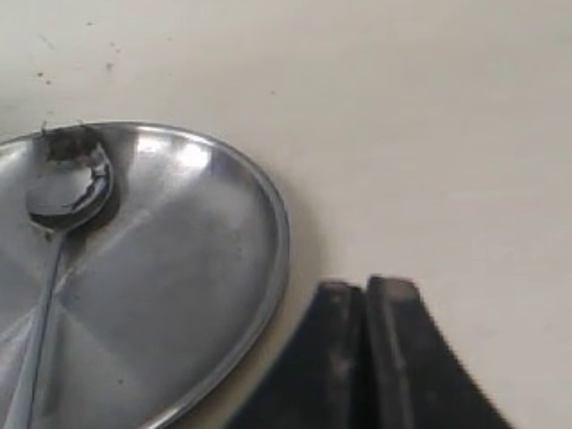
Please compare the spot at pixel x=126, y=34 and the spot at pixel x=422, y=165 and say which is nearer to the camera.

spot at pixel x=422, y=165

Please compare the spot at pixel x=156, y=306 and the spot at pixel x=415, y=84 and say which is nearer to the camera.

spot at pixel x=156, y=306

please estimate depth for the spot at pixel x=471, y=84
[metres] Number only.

0.468

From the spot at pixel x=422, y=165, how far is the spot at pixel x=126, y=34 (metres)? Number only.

0.229

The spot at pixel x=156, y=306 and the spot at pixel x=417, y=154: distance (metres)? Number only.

0.145

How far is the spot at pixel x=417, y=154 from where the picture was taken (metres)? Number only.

0.429

